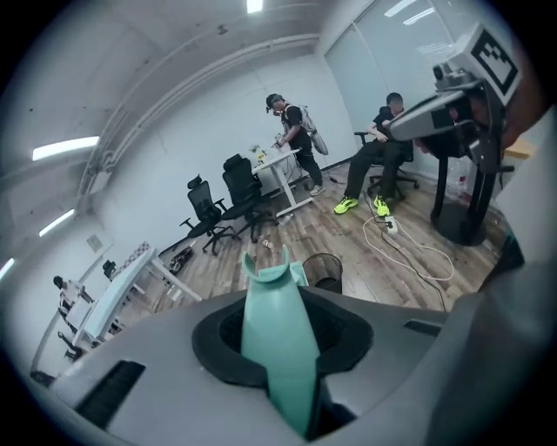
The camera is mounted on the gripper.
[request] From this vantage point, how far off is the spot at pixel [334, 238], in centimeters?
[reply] approx. 118.6 cm
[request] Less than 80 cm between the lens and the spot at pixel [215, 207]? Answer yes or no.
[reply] no
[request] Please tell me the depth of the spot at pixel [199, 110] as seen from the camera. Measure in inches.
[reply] approx. 78.8 in
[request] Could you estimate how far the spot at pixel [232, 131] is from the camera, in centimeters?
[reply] approx. 232.4 cm
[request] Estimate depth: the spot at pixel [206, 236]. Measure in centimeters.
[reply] approx. 277.0 cm
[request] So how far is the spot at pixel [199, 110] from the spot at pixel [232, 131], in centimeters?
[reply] approx. 90.7 cm
